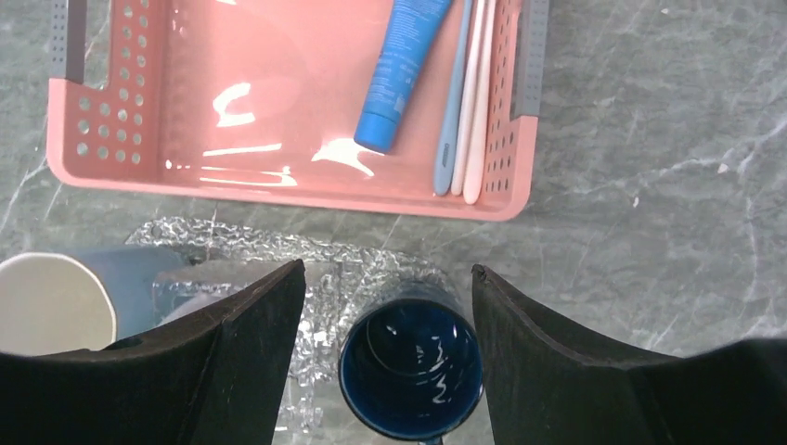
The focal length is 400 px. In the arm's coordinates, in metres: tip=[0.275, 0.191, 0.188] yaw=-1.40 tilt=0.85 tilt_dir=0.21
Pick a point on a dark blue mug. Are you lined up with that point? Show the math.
Dark blue mug: pixel (411, 375)
Where the gripper would land if lowered vertically: (405, 239)
Error right in the image ≈ 0.004 m
Error up in the image ≈ -0.106 m
Image right, in the arm's axes = (cos(yaw), sin(yaw)) = (cos(-1.40), sin(-1.40)) = (0.170, -0.985)
Image up, in the arm's axes = (-sin(yaw), cos(yaw)) = (0.985, 0.170)
Move = error right · image right + error up · image up = 0.004 · (0.170, -0.985) + (-0.106) · (0.985, 0.170) = (-0.104, -0.022) m
New position = tip + move = (0.275, 0.191) + (-0.104, -0.022) = (0.171, 0.169) m
Distance to move = √((-0.104)² + (-0.022)²) = 0.106 m
Lined up (within 0.02 m)? 0.106 ≥ 0.02, so no
